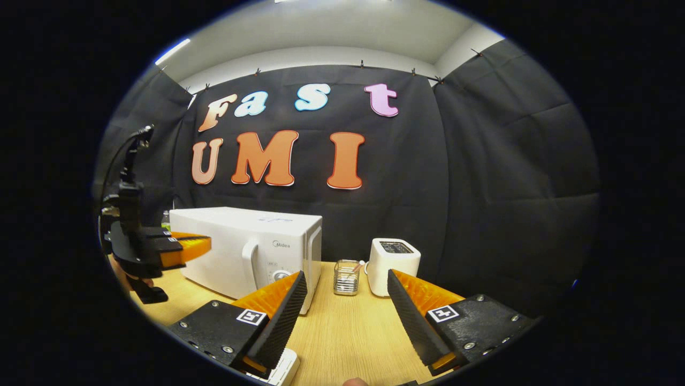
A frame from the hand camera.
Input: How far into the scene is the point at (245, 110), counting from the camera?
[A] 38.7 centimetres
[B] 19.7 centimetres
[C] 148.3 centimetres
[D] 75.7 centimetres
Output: D
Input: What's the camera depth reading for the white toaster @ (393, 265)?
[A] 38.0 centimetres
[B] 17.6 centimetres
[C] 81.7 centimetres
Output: A
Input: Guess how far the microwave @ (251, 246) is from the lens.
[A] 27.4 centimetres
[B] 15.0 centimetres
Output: A
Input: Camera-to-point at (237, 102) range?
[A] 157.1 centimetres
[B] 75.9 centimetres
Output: B
